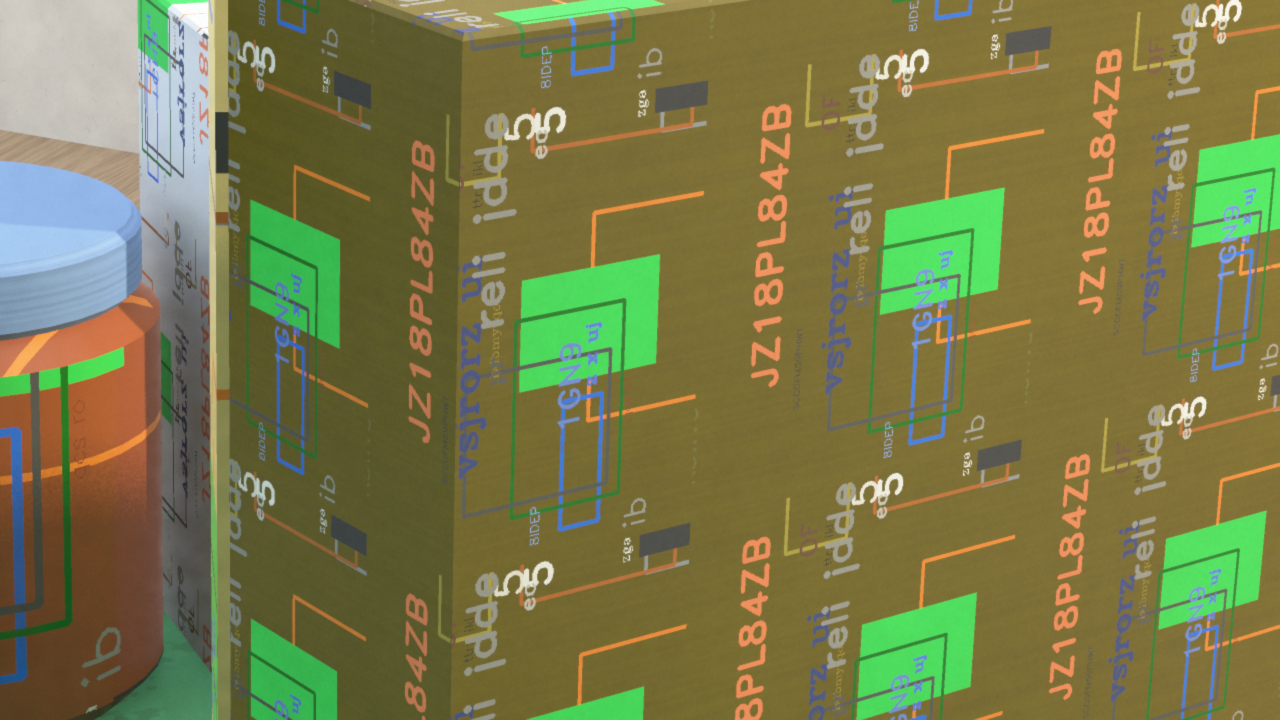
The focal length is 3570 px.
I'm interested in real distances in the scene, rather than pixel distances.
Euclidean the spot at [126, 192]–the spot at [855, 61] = 148.0 in
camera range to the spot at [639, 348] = 18.0 in
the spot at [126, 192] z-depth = 164.1 in
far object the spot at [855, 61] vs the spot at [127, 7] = the spot at [127, 7]
